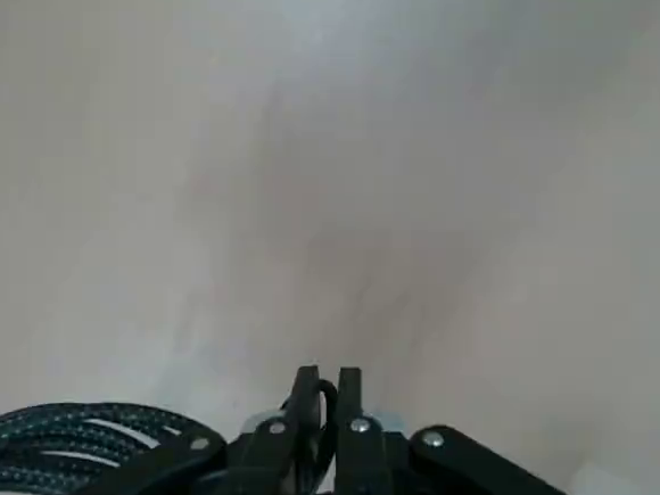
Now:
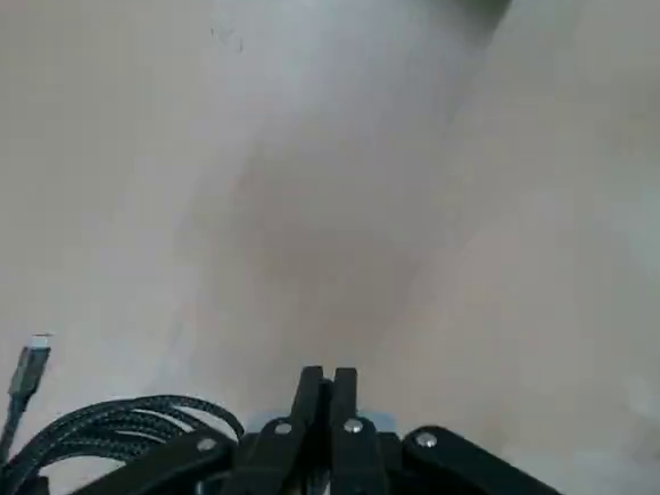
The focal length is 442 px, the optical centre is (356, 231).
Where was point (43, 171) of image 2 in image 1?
[20, 133]
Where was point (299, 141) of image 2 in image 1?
[315, 86]
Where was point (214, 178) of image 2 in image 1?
[214, 134]
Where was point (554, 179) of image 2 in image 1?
[643, 123]
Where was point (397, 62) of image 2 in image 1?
out of view
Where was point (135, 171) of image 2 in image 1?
[123, 129]
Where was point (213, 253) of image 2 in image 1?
[216, 226]
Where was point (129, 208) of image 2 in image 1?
[117, 175]
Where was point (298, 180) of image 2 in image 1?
[315, 134]
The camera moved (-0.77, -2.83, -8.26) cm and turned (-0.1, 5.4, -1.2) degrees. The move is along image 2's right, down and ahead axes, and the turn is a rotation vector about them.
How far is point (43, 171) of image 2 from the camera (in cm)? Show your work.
In image 1: (20, 133)
Lens distortion: small
Without the rotation = (20, 133) rotated by (0.1, -5.4, 1.2) degrees = (-49, 116)
Disparity in x = -49 - 43 = -92 px
Pixels from centre = -49 - 356 = -405 px
Depth = (focal length · move right - pixels from centre · move ahead) / disparity = (442 · (-0.77) - (-405) · (-8.26)) / (-92) = (-340.34 - 3345.3) / (-92) = -3685.64 / (-92) = 40.1 cm
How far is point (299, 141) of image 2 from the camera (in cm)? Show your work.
In image 1: (315, 86)
Lens distortion: small
Without the rotation = (315, 86) rotated by (0.1, -5.4, 1.2) degrees = (276, 82)
Disparity in y = 82 - 141 = -59 px
Pixels from centre = 82 - 231 = -149 px
Depth = (focal length · move down - pixels from centre · move ahead) / disparity = (442 · (-2.83) - (-149) · (-8.26)) / (-59) = (-1250.86 - 1230.74) / (-59) = -2481.6 / (-59) = 42.1 cm
